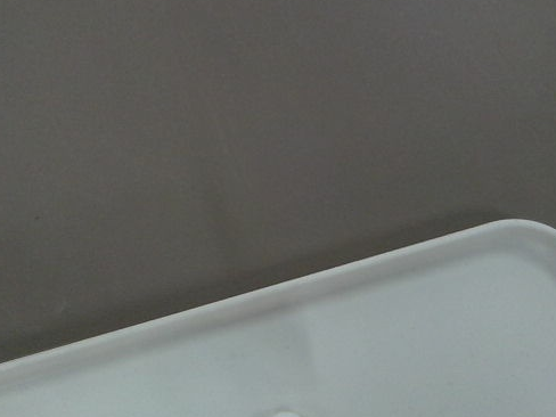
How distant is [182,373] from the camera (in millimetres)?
216

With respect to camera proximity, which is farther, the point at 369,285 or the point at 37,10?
the point at 37,10

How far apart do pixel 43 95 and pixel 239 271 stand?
0.385 feet

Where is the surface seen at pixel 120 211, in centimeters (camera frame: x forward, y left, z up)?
(22.8, 6.7, -0.1)

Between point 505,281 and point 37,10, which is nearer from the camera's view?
point 505,281

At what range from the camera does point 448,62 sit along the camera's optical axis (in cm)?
23.2

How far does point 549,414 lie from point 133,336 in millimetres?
168

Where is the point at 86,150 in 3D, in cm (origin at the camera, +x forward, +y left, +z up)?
(23.2, 8.3, 2.5)

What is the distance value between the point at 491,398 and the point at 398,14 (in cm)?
16.9

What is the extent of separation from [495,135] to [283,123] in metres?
0.093

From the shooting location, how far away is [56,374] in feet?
0.714

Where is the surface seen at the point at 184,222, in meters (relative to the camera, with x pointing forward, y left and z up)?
(0.227, 0.040, -0.006)

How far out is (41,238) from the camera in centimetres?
22.8

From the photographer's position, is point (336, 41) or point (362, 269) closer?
point (362, 269)

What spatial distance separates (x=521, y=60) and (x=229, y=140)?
0.444 ft

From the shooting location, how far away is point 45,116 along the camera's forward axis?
0.235m

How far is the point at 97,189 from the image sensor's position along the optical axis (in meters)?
0.230

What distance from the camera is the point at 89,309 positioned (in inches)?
8.80

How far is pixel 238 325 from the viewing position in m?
0.218

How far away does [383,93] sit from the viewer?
231 millimetres

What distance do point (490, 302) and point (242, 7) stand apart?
16.8 cm
